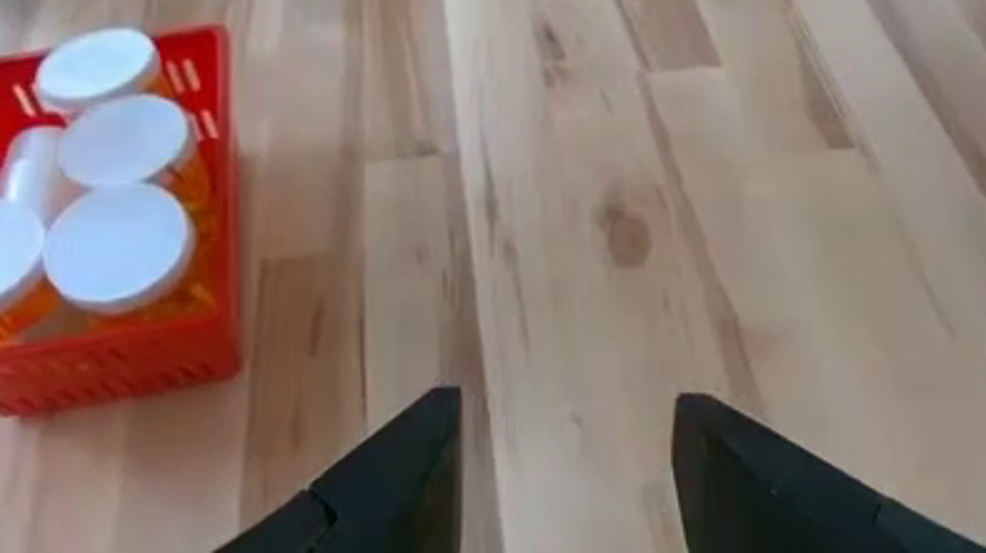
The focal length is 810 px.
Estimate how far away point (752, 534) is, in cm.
8.1
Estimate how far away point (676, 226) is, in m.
0.339
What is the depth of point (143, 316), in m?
0.258
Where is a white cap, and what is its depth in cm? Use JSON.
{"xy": [118, 248], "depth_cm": 25.3}
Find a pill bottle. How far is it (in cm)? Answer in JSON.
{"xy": [103, 66], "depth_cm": 30.7}
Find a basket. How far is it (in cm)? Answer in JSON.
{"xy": [131, 361], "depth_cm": 27.0}
